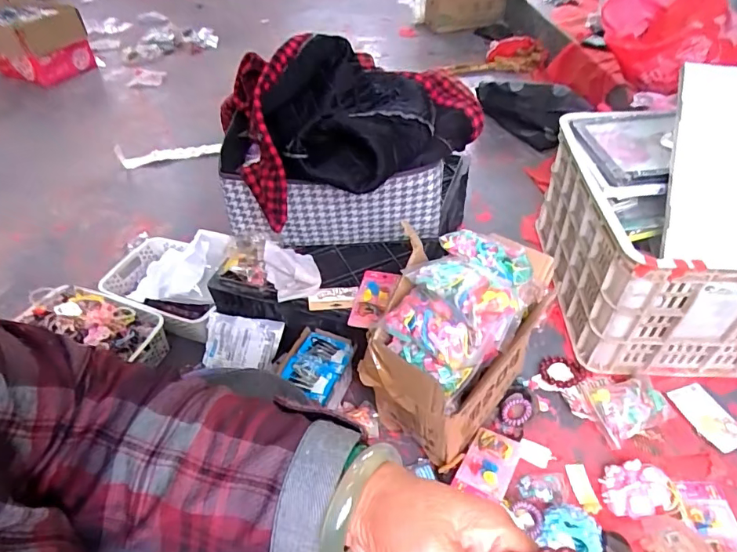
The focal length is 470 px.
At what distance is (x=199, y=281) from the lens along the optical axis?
99.0 cm

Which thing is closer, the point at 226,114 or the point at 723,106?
the point at 723,106

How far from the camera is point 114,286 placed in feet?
3.610

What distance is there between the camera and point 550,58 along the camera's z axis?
6.077ft

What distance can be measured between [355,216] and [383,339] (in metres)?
0.283

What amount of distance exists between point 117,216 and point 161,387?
133.5 centimetres

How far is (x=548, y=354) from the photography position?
0.966 metres

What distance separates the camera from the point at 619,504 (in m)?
0.732

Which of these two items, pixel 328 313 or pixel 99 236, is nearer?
pixel 328 313

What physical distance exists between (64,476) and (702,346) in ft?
3.218

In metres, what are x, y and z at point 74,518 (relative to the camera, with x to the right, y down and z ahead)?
(-0.170, 0.140, 0.270)

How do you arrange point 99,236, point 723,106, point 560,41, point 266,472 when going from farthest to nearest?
point 560,41
point 99,236
point 723,106
point 266,472

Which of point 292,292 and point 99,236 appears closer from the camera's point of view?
point 292,292

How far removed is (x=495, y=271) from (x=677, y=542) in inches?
19.03

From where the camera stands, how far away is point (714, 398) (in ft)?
2.880

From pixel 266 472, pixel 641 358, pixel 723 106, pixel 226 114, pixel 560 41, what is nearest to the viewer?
pixel 266 472

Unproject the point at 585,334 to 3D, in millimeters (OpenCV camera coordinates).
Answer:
(429, 116, 924)

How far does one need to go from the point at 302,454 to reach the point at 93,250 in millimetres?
1327

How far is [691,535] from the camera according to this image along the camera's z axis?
701 millimetres

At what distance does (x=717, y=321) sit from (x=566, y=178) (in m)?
0.388

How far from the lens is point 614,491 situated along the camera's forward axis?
0.745 metres

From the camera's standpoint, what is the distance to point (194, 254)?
1063 mm

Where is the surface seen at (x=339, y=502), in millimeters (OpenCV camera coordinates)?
(-16, 124, 255)
